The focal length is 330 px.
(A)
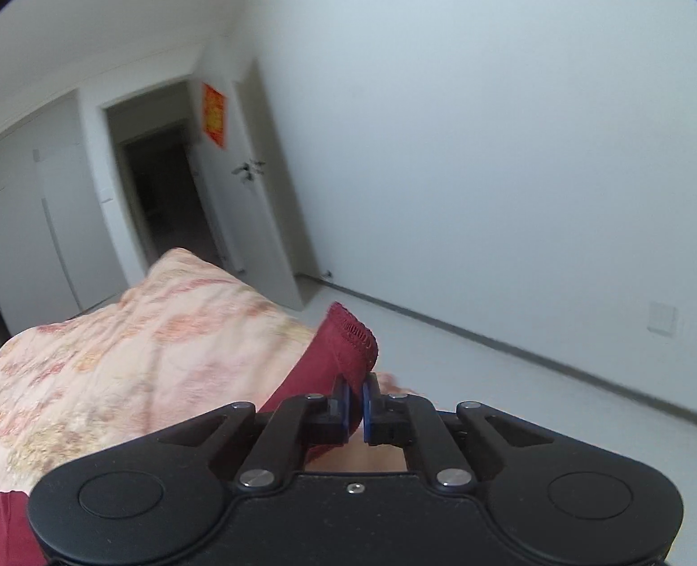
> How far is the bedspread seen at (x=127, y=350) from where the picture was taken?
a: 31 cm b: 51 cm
b
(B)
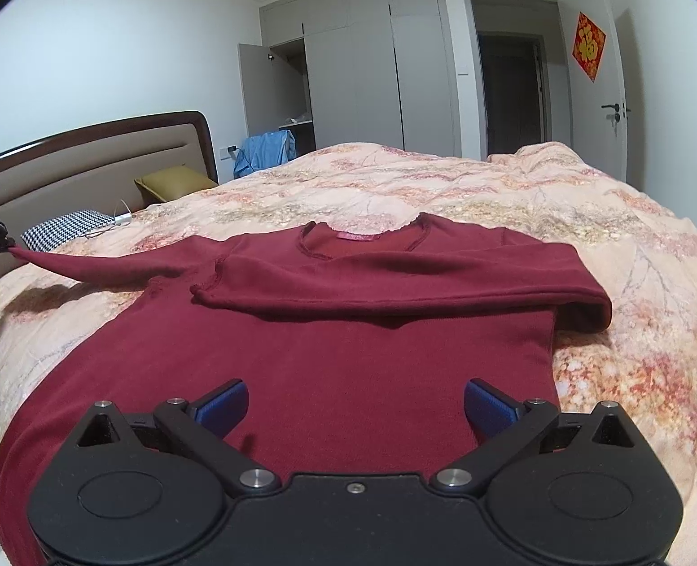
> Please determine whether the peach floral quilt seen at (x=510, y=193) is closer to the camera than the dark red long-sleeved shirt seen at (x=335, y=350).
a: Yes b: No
b
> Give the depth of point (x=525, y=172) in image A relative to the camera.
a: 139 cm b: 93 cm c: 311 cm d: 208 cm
b
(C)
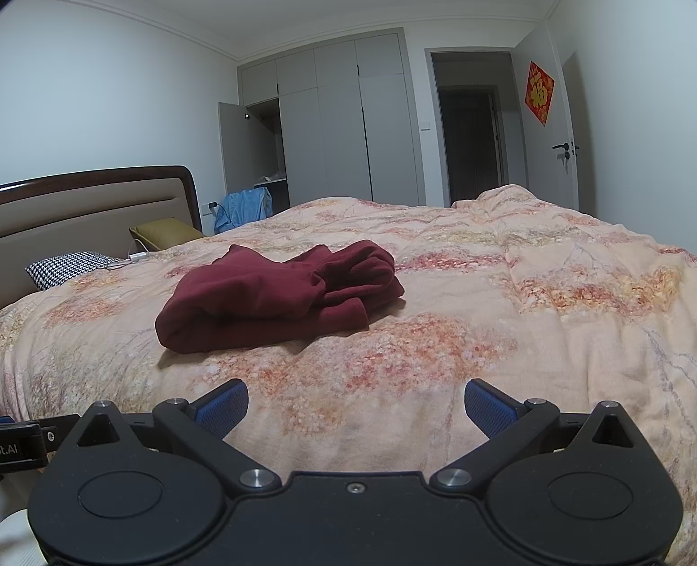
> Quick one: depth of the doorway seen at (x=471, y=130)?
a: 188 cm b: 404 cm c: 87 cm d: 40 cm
b
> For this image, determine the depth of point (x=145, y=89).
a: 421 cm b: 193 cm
b
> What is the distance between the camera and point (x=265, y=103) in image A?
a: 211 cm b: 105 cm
a
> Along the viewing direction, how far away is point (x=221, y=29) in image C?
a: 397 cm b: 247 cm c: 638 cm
b
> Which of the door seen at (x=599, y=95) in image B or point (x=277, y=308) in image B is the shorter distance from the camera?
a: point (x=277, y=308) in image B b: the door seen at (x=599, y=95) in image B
a
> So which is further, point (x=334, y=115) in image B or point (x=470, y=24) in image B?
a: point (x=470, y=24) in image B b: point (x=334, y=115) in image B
b
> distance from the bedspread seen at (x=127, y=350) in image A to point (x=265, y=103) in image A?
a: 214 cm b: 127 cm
a
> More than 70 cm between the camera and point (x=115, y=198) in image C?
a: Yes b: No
a
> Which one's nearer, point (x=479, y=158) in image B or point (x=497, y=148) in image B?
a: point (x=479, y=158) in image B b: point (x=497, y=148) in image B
a
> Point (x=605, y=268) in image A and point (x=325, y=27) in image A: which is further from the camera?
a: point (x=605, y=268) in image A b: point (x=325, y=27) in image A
b
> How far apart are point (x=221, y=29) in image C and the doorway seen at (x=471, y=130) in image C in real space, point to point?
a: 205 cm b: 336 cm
b
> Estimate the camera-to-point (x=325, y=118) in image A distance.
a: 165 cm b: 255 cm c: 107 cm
a
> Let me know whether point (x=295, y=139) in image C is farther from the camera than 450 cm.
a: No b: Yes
a
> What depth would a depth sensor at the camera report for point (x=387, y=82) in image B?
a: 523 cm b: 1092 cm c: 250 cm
c
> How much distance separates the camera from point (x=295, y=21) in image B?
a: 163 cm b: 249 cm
b
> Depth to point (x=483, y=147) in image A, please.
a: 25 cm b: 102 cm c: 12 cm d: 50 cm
b
